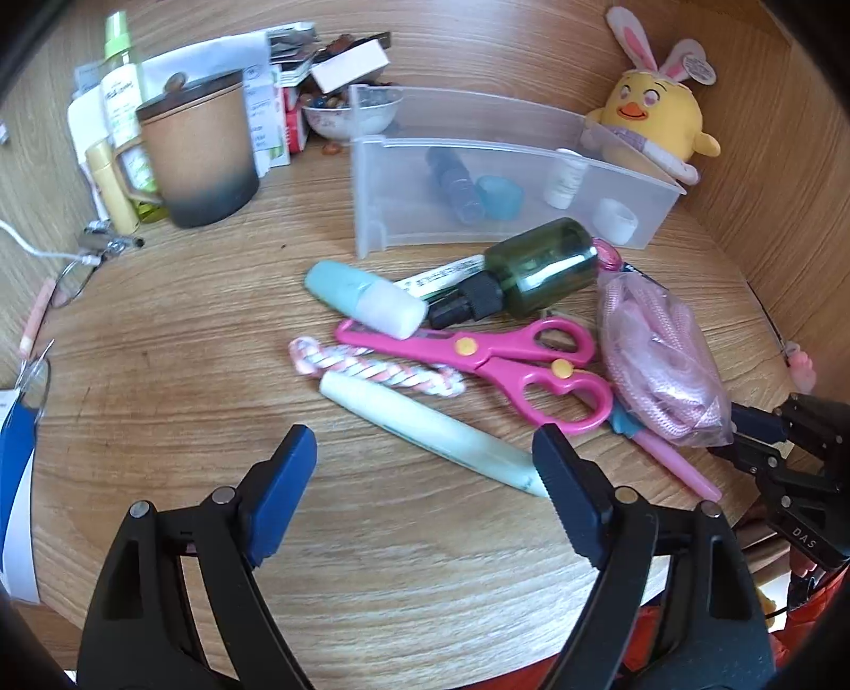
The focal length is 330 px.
If x-coordinates increased from the right edge toward the left edge, would the brown mug have a higher x-coordinate than the dark green bottle at (532, 269)?
Yes.

Drawing a vertical line through the brown mug, how many of the dark green bottle at (532, 269) and the brown mug lie strictly to its right in the picture: none or one?
One.

If the photo is revealed on screen with an upward wipe, which of the brown mug or the dark green bottle at (532, 269) shows up first?
The dark green bottle.

